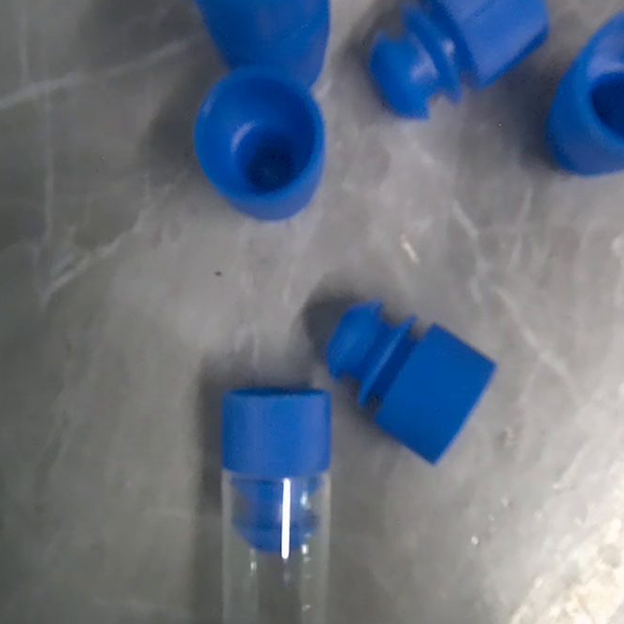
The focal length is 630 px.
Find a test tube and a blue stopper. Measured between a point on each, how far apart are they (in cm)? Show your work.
Test tube: pixel (275, 419), depth ≈ 8.5 cm
Blue stopper: pixel (424, 381), depth ≈ 7.9 cm
Difference in the image plane ≈ 2.0 cm
Depth difference = 8.5 - 7.9 = 0.6 cm
Distance = √(difference in the image plane² + depth difference²) = √(2.0² + 0.6²) = 2.1 cm
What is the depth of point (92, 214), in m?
0.10
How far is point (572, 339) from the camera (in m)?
0.09
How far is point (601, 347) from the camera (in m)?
0.09
